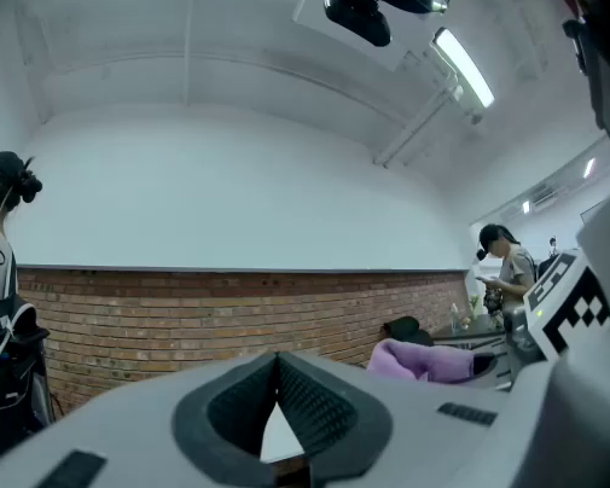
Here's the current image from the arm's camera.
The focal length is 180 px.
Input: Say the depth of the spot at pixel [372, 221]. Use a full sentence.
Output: The camera depth at the spot at pixel [372, 221] is 1.61 meters.
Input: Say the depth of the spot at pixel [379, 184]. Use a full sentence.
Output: The camera depth at the spot at pixel [379, 184] is 1.96 meters.
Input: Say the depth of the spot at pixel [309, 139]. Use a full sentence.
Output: The camera depth at the spot at pixel [309, 139] is 1.74 meters.
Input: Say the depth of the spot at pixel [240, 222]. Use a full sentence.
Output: The camera depth at the spot at pixel [240, 222] is 1.03 meters.
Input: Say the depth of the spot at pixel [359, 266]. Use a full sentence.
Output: The camera depth at the spot at pixel [359, 266] is 1.32 meters.
